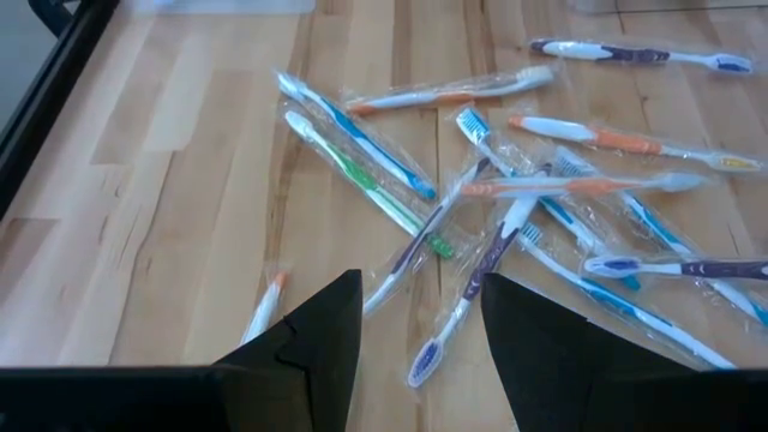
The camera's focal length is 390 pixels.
sideways offset the green toothbrush vs gripper
Give it in centimeters.
Answer:
Left 0.2 cm.
Is the green toothbrush beyond where the jaws end up after a 9.3 cm advance along their pointing direction?
Answer:
Yes.
